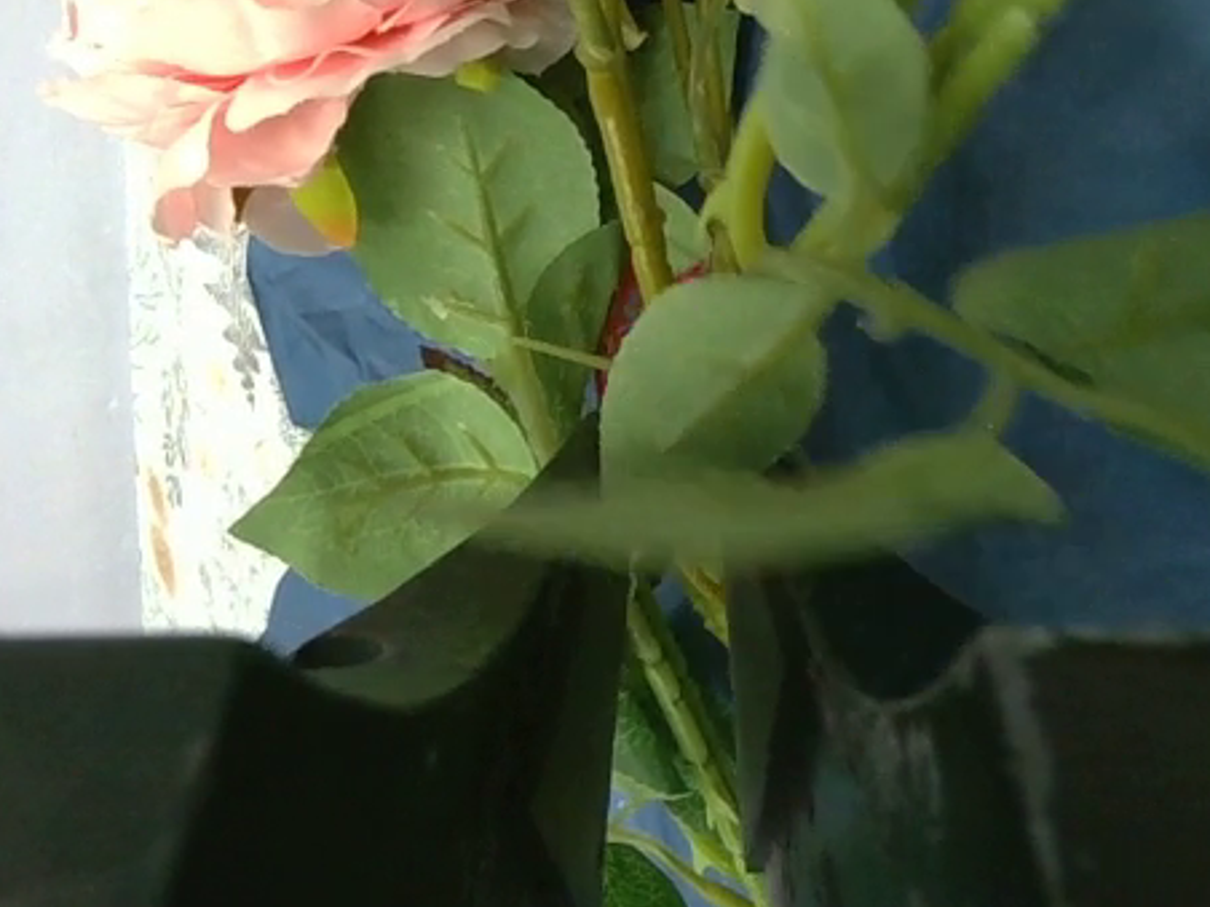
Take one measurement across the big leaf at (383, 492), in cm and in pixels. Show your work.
Real size ≈ 3.6 cm
Edge pixels: (302, 574), (482, 395)
Apparent size = √((482 − 302)² + (574 − 395)²) = 254 px
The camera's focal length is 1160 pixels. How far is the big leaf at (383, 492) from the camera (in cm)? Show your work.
Distance = focal length × real size / apparent size = 1160 × 3.6 / 254 = 16.4 cm
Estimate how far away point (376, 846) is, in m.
0.047
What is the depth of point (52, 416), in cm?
55.6
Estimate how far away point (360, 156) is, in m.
0.171
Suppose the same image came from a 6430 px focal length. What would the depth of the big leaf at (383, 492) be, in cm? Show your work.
Distance = focal length × real size / apparent size = 6430 × 3.6 / 254 = 91.1 cm
